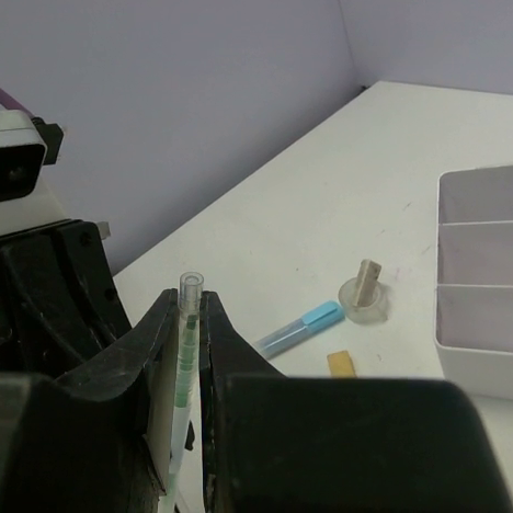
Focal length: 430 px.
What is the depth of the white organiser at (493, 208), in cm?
36.4
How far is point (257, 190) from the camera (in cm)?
75.5
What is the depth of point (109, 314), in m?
0.218
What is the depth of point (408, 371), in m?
0.409
